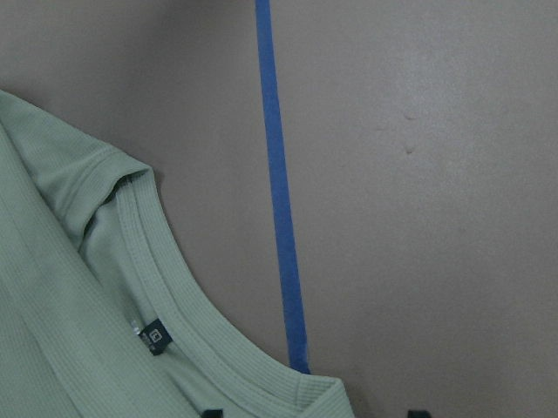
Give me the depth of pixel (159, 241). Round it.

23 centimeters

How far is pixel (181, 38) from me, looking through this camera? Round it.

28 centimeters

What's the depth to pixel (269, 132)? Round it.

24 centimeters

